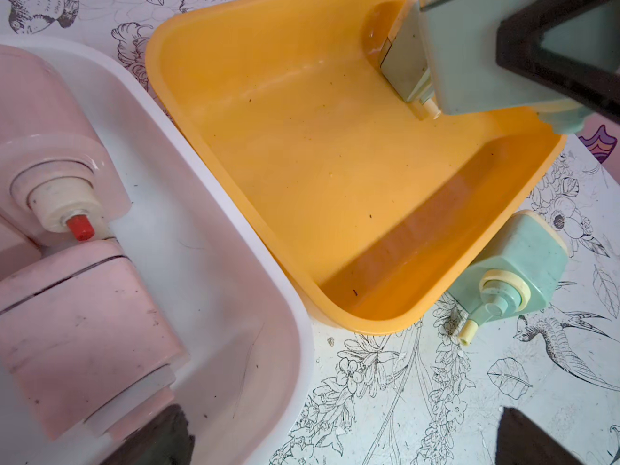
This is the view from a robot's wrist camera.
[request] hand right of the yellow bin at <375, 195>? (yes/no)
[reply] no
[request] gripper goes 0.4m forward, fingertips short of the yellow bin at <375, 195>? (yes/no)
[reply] no
